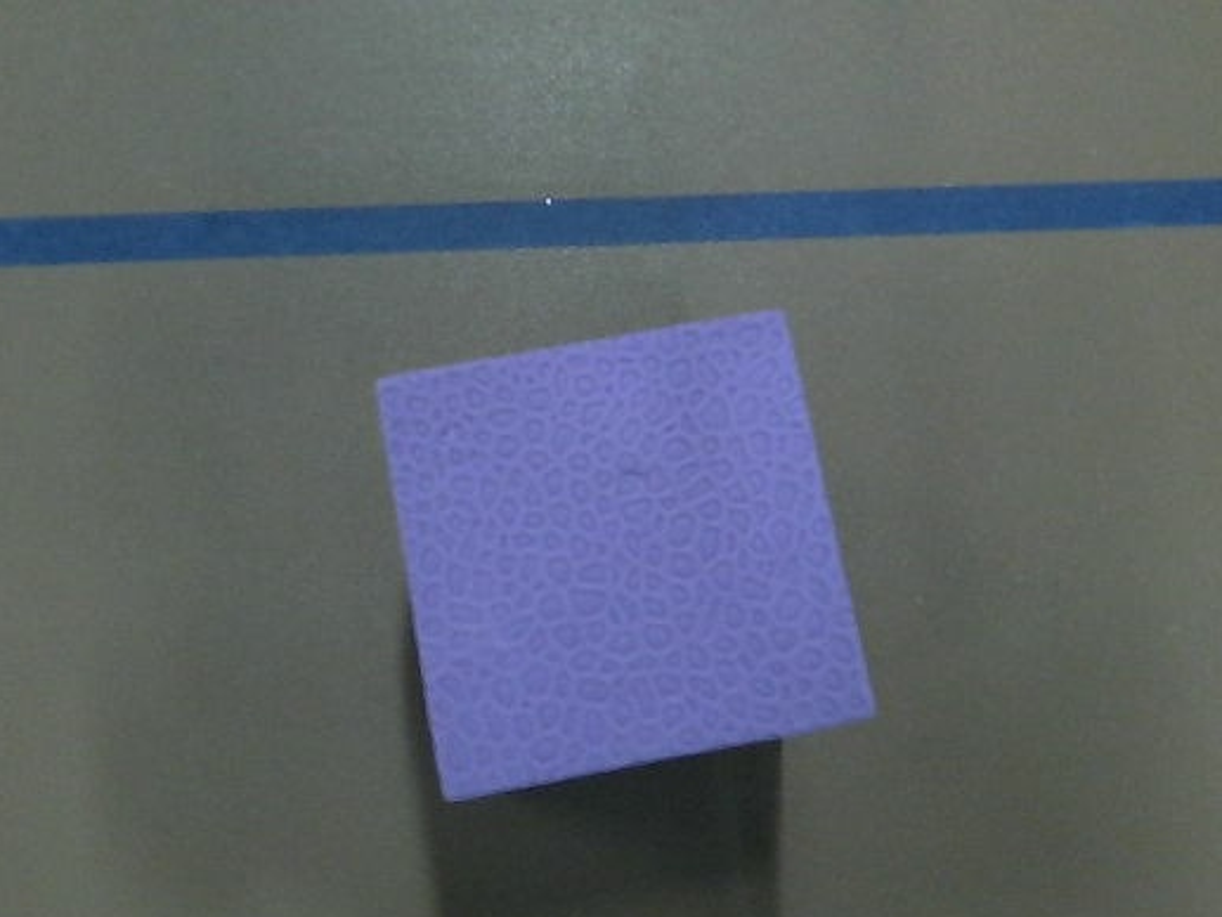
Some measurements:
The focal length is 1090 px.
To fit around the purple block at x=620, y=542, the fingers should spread 6.0 centimeters.
